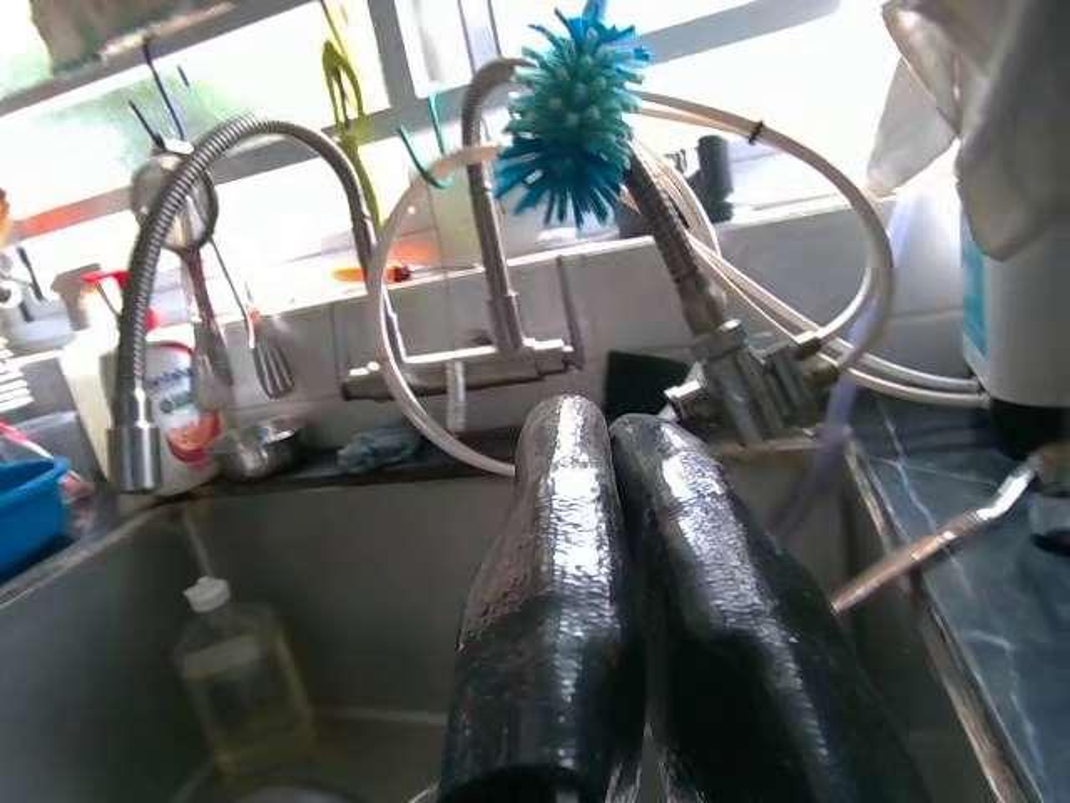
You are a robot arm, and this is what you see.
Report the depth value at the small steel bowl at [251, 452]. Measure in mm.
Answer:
553mm
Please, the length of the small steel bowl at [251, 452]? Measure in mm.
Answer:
76mm
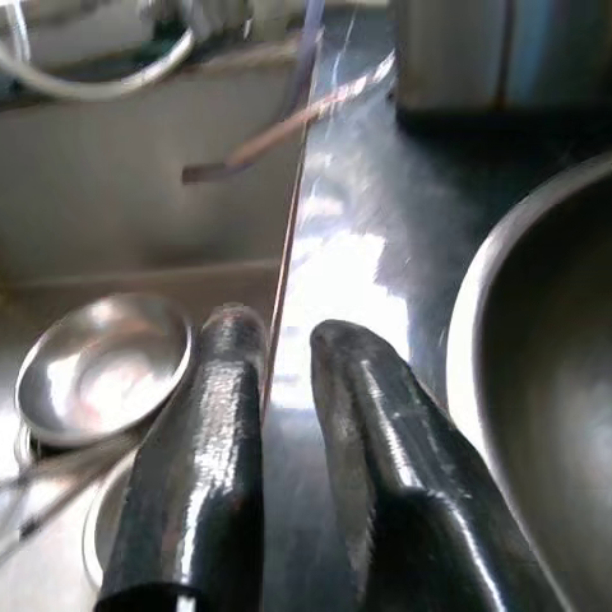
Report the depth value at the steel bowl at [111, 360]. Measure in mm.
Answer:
537mm
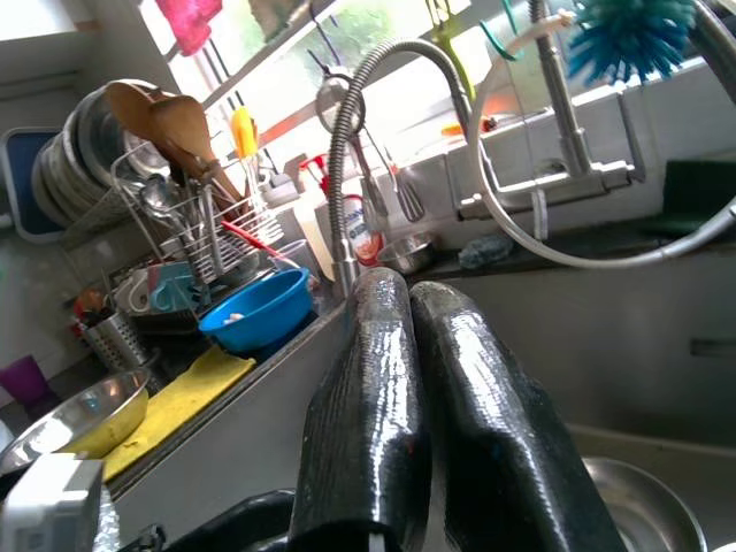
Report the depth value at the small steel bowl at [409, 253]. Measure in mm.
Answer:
591mm
